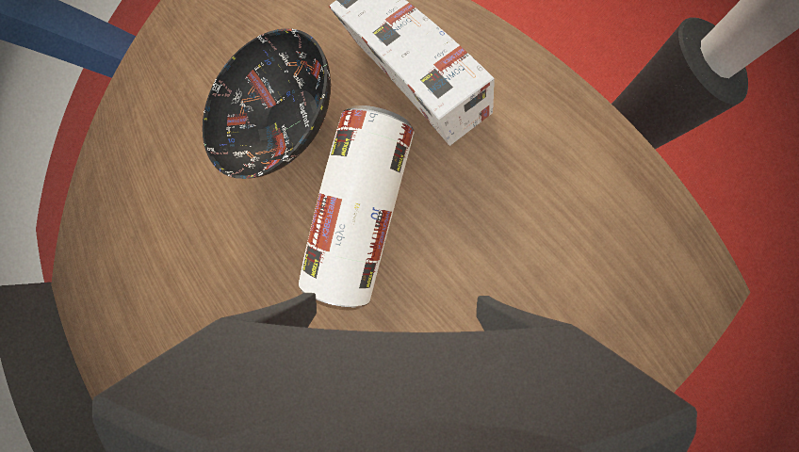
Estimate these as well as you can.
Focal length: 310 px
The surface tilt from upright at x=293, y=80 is 46 deg.
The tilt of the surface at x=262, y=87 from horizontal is 48 deg.
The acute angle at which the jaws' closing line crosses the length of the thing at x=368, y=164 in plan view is 76 deg.
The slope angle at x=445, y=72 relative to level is 0 deg.
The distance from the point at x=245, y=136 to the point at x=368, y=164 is 145 mm.
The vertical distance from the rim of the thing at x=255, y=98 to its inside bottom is 50 mm.
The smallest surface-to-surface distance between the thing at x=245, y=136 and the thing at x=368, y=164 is 12 mm.
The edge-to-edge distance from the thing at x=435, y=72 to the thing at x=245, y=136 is 25 mm.
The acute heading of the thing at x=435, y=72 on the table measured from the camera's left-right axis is 53 deg.
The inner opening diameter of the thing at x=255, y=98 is 123 mm.
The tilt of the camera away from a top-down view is 15 deg.
